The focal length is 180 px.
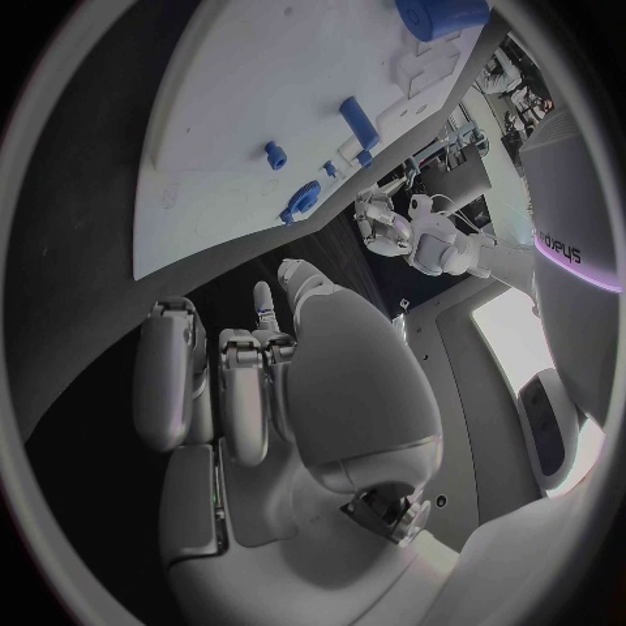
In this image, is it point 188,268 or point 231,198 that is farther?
point 188,268

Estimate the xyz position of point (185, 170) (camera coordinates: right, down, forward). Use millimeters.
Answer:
(-69, -63, 71)

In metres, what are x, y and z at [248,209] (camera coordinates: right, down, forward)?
(-0.073, -0.099, 0.191)

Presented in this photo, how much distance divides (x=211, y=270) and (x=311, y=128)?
0.791 ft

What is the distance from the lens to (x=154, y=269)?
133 mm

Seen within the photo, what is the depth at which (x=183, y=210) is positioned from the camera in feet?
0.361

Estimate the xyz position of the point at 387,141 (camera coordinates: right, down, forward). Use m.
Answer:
(0.149, -0.257, 0.252)

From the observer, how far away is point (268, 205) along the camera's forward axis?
219 mm

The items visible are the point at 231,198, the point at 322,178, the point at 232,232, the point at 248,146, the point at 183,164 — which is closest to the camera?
the point at 183,164

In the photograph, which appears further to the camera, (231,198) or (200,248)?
(200,248)

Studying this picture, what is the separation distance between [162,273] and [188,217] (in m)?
0.082

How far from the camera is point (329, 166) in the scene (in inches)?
8.59

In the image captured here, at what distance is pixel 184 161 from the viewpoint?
0.065 meters

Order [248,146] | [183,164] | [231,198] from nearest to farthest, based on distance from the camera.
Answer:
[183,164] → [248,146] → [231,198]

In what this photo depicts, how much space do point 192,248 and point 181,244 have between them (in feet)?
0.071

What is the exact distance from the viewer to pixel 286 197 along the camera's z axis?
23.9 centimetres

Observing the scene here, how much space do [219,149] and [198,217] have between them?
74mm

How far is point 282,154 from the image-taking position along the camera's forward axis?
0.103m

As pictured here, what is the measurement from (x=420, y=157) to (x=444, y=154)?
309 mm

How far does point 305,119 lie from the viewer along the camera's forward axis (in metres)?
0.100

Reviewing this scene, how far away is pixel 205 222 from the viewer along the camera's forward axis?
14.8cm

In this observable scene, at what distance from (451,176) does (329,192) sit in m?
1.522

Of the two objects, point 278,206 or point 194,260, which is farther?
point 278,206
